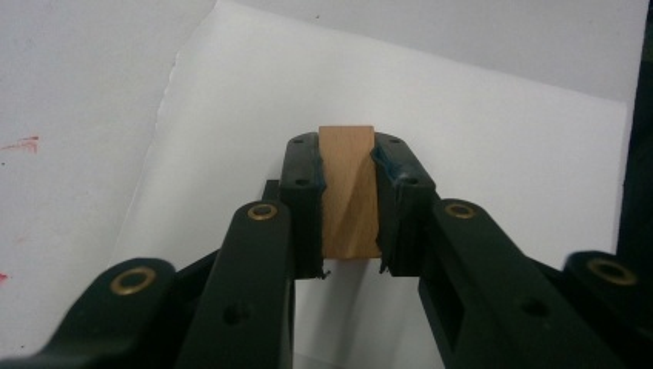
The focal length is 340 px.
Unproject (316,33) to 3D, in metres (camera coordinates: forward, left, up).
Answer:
(0.123, 0.004, 0.056)

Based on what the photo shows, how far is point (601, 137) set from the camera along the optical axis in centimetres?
11.6

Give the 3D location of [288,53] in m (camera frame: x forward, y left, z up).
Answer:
(0.121, 0.014, 0.048)

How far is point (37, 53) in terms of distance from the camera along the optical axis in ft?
0.394

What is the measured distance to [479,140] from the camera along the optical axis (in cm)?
11.5

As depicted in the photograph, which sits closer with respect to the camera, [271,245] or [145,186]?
[271,245]

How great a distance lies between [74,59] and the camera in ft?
0.393

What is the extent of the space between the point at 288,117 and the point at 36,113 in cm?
8.8

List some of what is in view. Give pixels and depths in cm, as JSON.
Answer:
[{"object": "wooden block", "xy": [350, 191], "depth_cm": 9.7}, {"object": "paper sheet", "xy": [492, 154], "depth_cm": 11.4}]

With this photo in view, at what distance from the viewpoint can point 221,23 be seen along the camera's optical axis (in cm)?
12.3

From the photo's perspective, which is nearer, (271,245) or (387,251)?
(271,245)

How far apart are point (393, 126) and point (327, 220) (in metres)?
0.042

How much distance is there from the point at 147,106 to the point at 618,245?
165mm

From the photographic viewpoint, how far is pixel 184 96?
0.117 meters

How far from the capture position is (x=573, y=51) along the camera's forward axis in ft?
0.403

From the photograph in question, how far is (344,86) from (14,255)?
12.0cm

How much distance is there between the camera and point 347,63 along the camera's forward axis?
120 mm

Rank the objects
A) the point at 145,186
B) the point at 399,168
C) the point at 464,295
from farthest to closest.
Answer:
the point at 145,186
the point at 399,168
the point at 464,295
